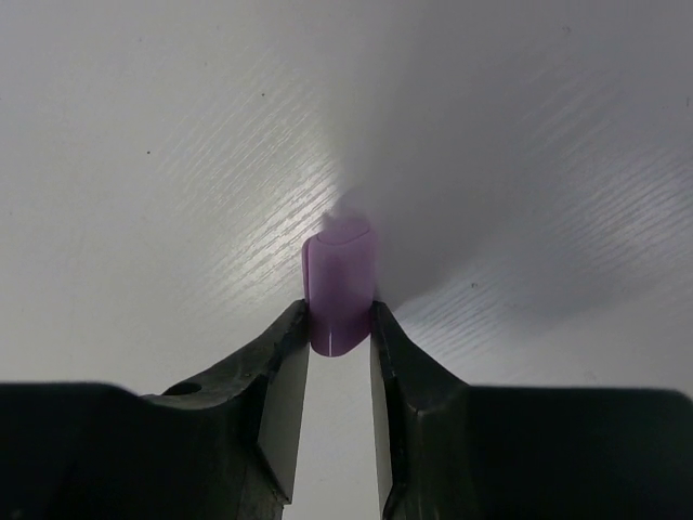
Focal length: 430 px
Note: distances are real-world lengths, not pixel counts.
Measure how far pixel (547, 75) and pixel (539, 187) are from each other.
1.2 inches or so.

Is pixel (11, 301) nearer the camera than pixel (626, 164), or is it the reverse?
The closer one is pixel (626, 164).

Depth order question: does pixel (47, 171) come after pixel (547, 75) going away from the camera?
yes

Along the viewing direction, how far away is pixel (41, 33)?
Close to 5.0 inches.

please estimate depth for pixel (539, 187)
Roughly 4.9 inches from the viewpoint.

